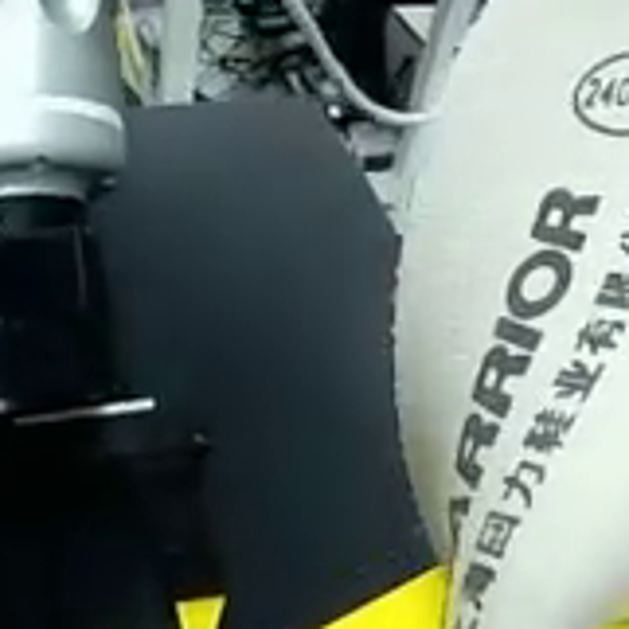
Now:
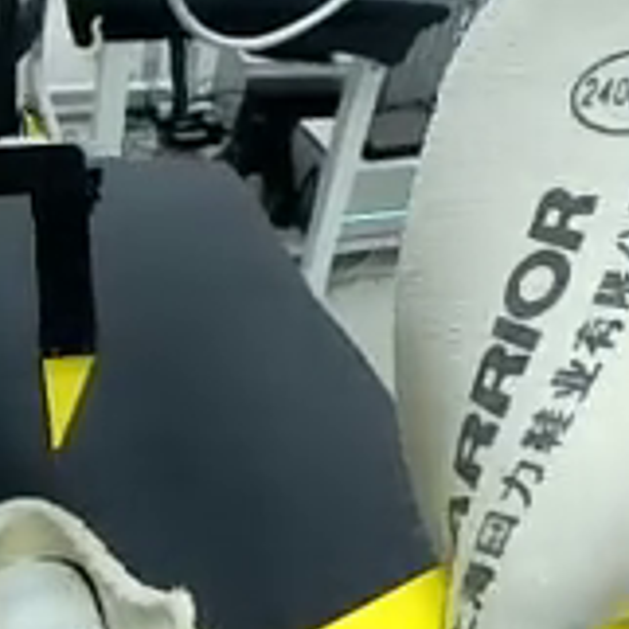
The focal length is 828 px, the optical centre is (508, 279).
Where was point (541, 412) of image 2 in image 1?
moved
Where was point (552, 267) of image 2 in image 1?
moved
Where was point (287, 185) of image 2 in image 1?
[379, 73]
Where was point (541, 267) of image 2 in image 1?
moved
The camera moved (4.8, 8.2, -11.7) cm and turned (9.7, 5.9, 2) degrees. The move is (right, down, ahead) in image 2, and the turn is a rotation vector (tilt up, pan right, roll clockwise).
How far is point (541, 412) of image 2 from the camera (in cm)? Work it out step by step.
Match in image 1: it moved, so can't triangulate
Estimated depth ≈ 9.3 cm
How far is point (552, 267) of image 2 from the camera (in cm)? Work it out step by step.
Match in image 1: it moved, so can't triangulate
Estimated depth ≈ 9.8 cm
